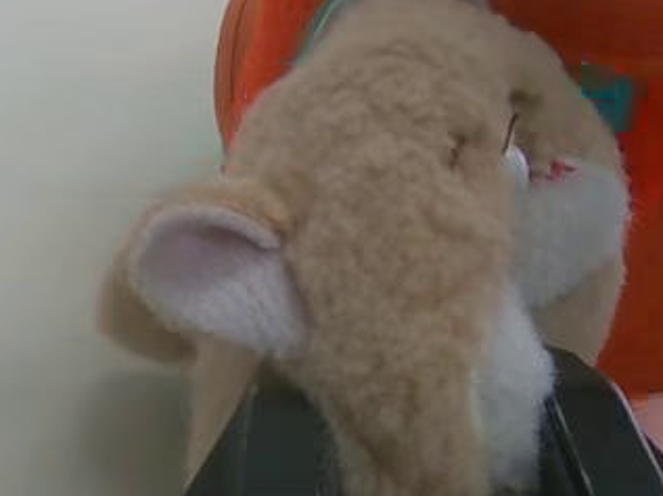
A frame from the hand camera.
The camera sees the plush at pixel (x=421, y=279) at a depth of 0.07 m.
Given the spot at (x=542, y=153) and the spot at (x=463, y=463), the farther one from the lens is the spot at (x=542, y=153).
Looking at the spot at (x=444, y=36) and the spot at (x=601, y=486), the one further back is the spot at (x=444, y=36).
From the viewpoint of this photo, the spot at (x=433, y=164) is 0.08 m away.
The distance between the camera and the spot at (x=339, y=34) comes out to 0.10 m.
